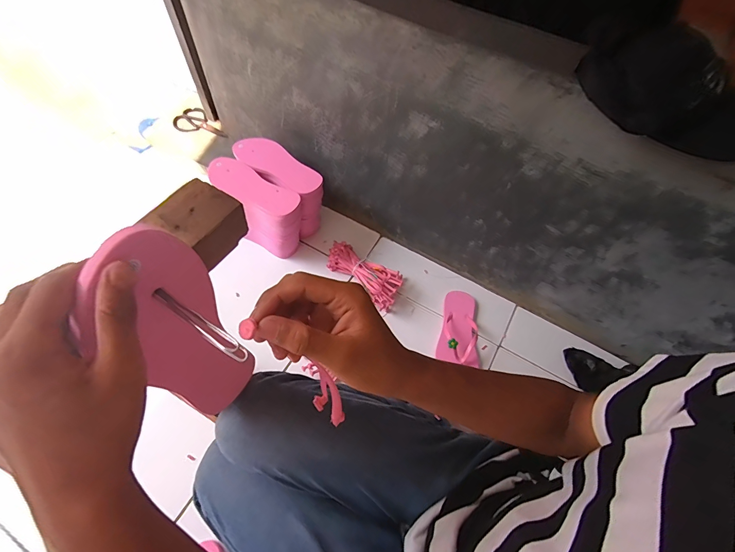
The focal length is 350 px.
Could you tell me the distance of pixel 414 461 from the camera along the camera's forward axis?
1.400 ft

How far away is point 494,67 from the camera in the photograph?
1.718 feet

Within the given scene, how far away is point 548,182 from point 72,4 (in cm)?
210.3

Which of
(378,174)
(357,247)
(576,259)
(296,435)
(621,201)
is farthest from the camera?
(357,247)

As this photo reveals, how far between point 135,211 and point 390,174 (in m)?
0.769

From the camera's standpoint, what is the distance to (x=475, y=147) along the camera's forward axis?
63.7 centimetres

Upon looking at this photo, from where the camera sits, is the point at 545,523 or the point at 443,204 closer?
the point at 545,523

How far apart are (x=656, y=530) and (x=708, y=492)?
0.034 meters

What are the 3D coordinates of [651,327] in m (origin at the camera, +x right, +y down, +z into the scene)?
(0.559, 0.101, 0.693)

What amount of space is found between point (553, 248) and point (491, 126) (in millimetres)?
280

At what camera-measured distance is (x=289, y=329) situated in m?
0.234

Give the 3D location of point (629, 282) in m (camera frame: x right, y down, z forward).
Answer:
(0.496, 0.012, 0.668)

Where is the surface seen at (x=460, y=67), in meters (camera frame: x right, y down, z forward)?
(0.146, -0.326, 0.552)

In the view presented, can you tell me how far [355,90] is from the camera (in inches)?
27.21

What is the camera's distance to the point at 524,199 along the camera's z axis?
655 mm

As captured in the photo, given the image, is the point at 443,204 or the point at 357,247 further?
the point at 357,247

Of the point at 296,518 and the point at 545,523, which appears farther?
the point at 296,518

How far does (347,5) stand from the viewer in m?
0.581

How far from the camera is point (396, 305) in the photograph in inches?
34.33

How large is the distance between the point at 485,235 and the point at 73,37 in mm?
1965

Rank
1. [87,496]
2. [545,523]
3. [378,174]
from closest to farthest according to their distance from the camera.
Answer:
[87,496]
[545,523]
[378,174]

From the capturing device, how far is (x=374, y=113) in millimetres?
706

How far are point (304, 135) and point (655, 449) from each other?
841 millimetres
